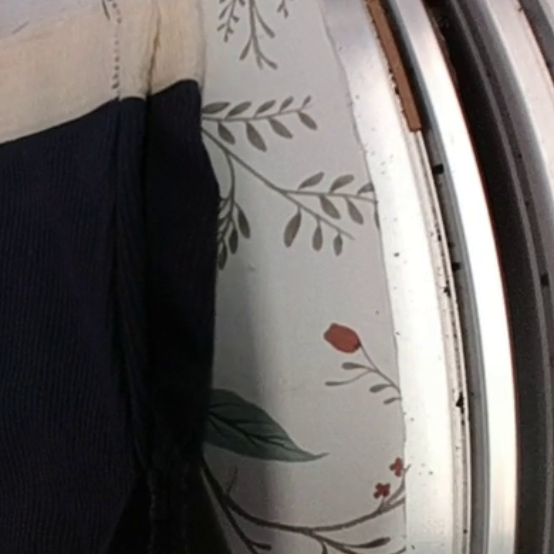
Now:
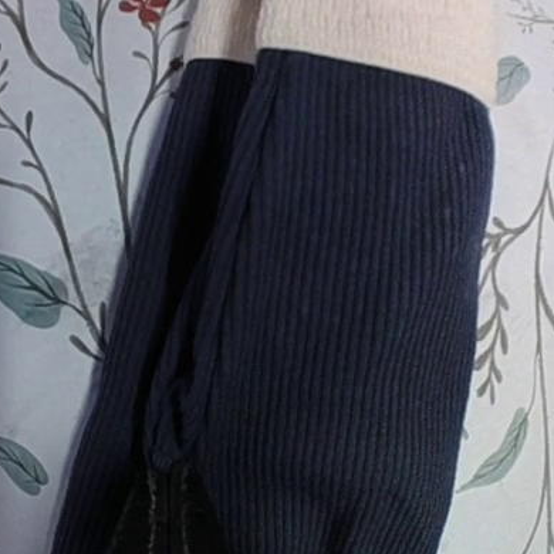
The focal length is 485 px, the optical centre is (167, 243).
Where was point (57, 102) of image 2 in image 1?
out of view
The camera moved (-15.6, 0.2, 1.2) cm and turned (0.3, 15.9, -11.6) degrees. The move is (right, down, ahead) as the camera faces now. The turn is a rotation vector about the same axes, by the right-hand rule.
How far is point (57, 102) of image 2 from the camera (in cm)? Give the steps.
Same point in image 1: out of view, so can't triangulate
Estimated depth ≈ 12.7 cm
